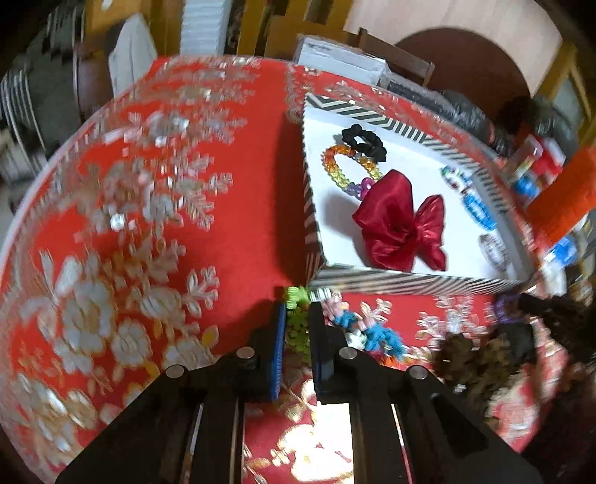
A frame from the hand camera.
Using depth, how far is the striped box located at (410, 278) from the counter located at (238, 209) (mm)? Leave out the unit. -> 125
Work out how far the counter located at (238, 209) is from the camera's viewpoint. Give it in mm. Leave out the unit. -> 160
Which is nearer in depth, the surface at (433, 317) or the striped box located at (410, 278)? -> striped box located at (410, 278)
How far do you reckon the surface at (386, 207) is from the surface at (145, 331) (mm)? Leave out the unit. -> 168
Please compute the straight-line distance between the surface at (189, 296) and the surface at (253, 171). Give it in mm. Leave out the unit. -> 116
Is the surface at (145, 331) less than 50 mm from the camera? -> no
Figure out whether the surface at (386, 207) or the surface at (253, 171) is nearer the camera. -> surface at (386, 207)
